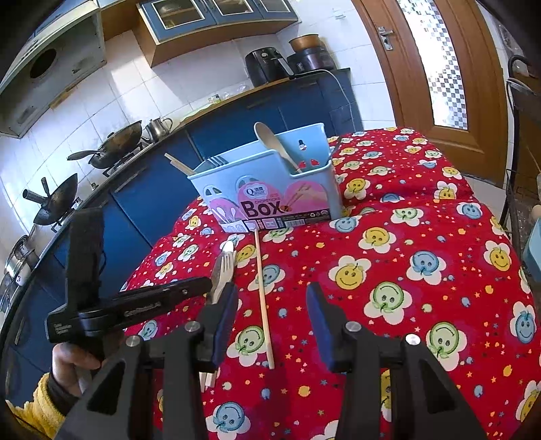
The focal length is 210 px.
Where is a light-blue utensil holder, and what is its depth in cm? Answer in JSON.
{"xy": [254, 191], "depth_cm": 24.7}
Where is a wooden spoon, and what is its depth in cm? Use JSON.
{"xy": [263, 133], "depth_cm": 23.9}
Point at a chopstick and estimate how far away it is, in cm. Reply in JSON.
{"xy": [175, 162], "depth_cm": 25.9}
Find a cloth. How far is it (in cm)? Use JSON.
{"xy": [419, 259], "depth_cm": 15.2}
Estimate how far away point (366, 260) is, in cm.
17.9
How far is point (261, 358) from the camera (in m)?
0.150
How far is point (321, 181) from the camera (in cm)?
22.1
